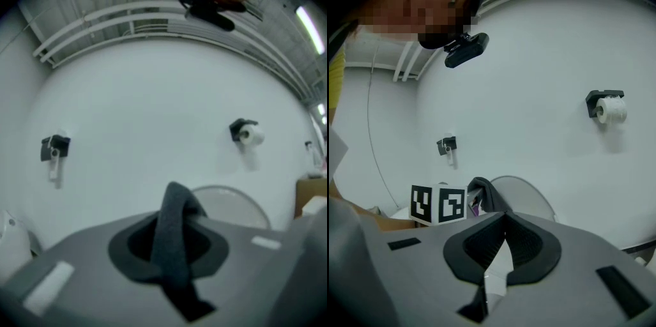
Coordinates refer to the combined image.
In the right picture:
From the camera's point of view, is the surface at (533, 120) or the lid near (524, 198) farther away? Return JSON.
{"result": "surface at (533, 120)"}
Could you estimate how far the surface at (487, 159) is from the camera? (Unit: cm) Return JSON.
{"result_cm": 66.0}
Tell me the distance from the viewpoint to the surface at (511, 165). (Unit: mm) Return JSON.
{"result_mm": 568}
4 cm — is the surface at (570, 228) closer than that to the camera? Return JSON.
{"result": false}
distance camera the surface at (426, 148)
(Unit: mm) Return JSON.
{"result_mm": 1238}
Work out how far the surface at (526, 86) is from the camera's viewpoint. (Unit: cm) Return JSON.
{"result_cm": 42.5}
